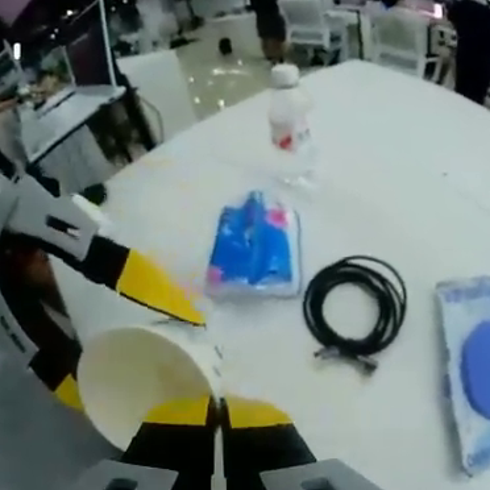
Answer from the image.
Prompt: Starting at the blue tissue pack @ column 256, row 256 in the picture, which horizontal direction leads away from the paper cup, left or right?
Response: right

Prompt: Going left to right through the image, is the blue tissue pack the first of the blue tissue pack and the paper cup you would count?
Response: no

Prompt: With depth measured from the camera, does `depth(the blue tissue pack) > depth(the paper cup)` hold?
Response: yes

